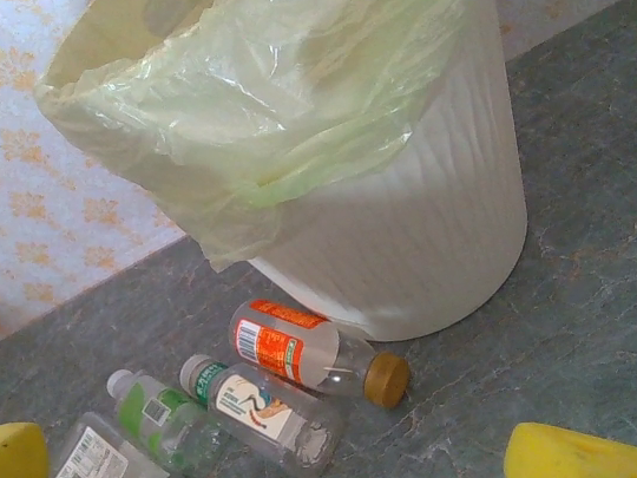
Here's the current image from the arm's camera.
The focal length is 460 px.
Question: Is the white cap located at 117,380's center x pixel coordinate less than the bottle located at 297,345's?
Answer: yes

Question: If a tracker's offset is estimated x minus true x (rightward positive), and it put the estimate on the bottle located at 297,345 when the truth was the white cap located at 117,380, is the offset negative or positive?
Answer: positive

